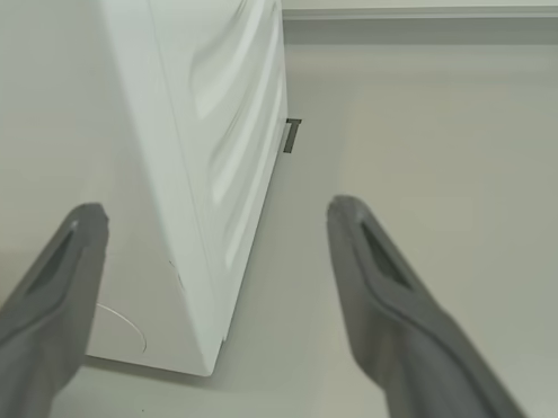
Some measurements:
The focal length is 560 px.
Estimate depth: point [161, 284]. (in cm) 43.9 cm, roughly.
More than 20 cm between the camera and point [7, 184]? yes
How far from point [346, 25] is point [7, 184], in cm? roughly 80.2 cm
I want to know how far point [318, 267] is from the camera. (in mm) Close to 658 mm.
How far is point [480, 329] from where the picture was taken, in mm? The camera is 598 mm from point [480, 329].
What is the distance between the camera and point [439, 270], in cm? It's 65.0 cm away.
